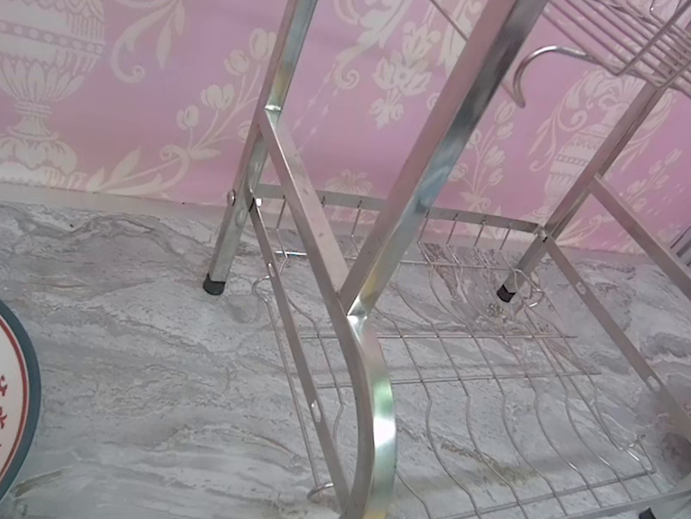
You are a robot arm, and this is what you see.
Input: Which lies at the greater depth: the spot at pixel column 272, row 452 or the spot at pixel column 470, row 2?
Output: spot at pixel column 470, row 2
Input: Give the depth of the spot at pixel column 223, row 156 relative to the camera. In m, please.
Output: 0.514
Input: What's nearer the camera in this picture, the spot at pixel column 657, row 460 or the spot at pixel column 198, row 388?
Output: spot at pixel column 198, row 388
Input: At what distance from the camera does the spot at pixel column 457, row 132 appear, in m?
Output: 0.199
Input: the depth at the spot at pixel column 229, row 332, in m?
Output: 0.422
Input: What distance is there between the spot at pixel column 223, row 156 and the spot at pixel column 198, row 388, in m?
Output: 0.214
Input: Now find how far the spot at pixel column 657, row 460 is from the spot at pixel column 457, row 132. In m, please.
Output: 0.449
